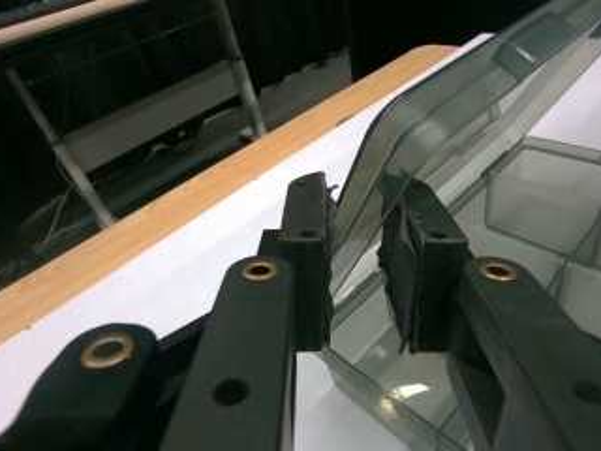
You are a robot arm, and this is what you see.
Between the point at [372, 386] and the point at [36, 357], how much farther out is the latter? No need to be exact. 111 mm.
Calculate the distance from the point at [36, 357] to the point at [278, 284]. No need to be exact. 257 mm.
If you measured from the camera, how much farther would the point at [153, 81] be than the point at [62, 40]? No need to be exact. 729 mm.
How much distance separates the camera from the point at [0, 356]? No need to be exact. 271 mm.
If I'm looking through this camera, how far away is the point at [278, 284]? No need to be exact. 74 mm.
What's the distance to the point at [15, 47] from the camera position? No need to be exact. 827 mm.
